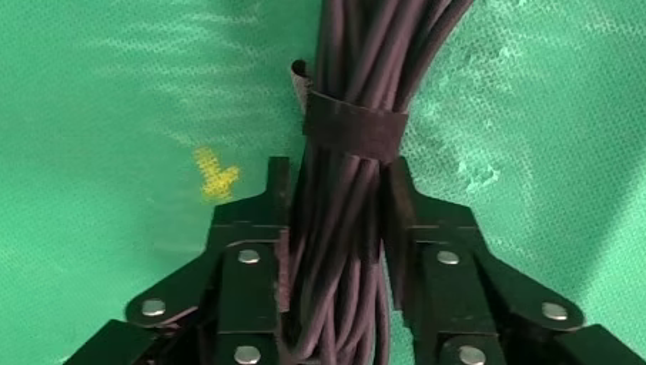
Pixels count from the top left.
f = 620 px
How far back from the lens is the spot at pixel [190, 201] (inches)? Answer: 6.8 in.
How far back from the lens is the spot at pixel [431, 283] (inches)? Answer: 4.4 in.
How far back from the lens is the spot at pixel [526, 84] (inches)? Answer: 6.5 in.
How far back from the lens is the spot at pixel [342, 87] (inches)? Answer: 5.5 in.
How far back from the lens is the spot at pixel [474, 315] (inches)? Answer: 4.1 in.
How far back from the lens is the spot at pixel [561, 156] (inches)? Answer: 6.8 in.
